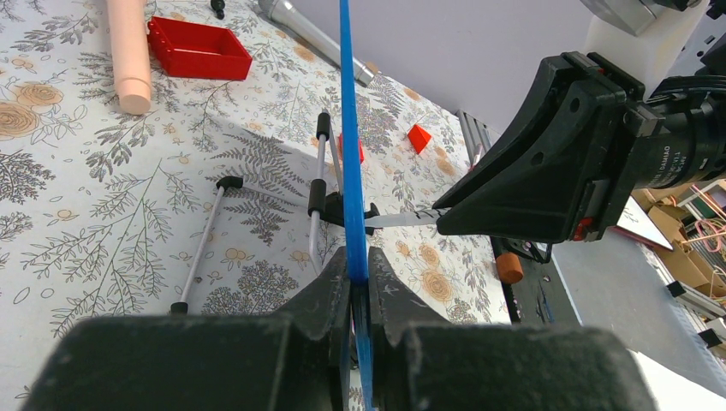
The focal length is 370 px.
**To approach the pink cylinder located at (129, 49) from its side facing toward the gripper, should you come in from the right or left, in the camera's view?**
right

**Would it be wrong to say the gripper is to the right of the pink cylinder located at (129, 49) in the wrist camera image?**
no

